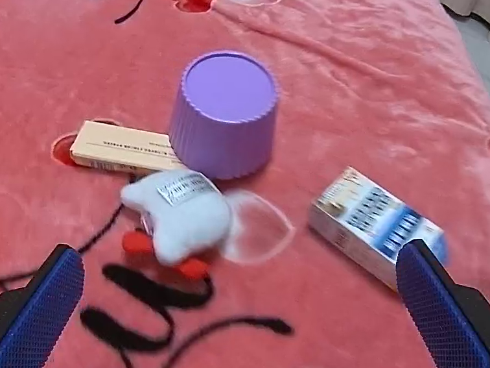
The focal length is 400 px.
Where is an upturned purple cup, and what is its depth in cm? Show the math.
Location: (228, 113)
Edge pixels: (172, 108), (276, 122)
Apparent size = √((276 − 172)² + (122 − 108)²) = 105 px
True size ≈ 5.8 cm
Distance from the camera = focal length × true size / apparent size = 400 × 5.8 / 105 = 22.1 cm
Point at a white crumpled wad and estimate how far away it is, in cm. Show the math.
Location: (179, 217)
Edge pixels: (145, 227), (222, 193)
Apparent size = √((222 − 145)² + (227 − 193)²) = 84 px
True size ≈ 4.4 cm
Distance from the camera = focal length × true size / apparent size = 400 × 4.4 / 84 = 21.0 cm
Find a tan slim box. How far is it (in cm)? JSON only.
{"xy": [121, 146], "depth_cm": 23.6}
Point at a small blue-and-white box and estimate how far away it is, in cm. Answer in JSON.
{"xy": [377, 227], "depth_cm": 20.0}
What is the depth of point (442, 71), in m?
0.38
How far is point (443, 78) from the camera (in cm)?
36.9
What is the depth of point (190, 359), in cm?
17.2
